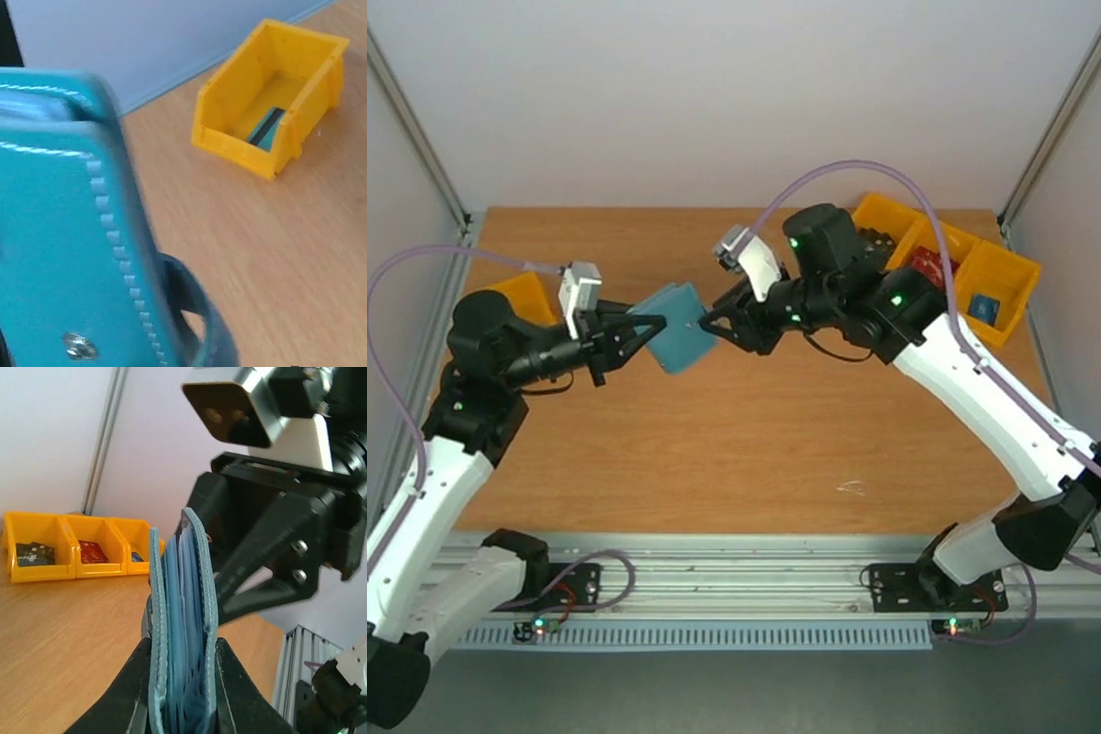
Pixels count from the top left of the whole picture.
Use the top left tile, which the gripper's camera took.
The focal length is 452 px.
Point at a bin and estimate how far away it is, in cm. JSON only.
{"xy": [277, 89], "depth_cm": 59.8}
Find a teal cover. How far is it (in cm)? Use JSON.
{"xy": [23, 226], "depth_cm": 8.3}
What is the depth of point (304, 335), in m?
0.433
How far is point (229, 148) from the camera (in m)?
0.523
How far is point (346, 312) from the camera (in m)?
0.434
